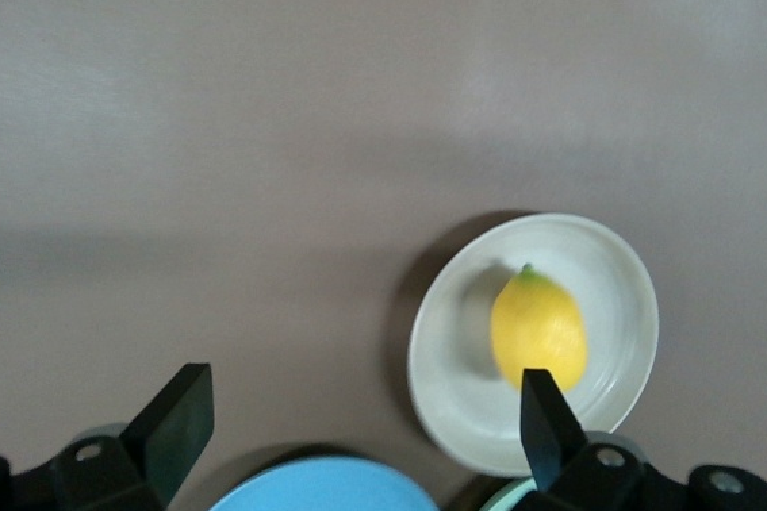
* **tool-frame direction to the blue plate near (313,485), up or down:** down
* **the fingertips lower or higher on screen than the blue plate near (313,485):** higher
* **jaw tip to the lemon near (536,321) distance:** 201 mm
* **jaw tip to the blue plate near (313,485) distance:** 253 mm
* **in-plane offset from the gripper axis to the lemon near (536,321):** right by 98 mm / down by 34 mm
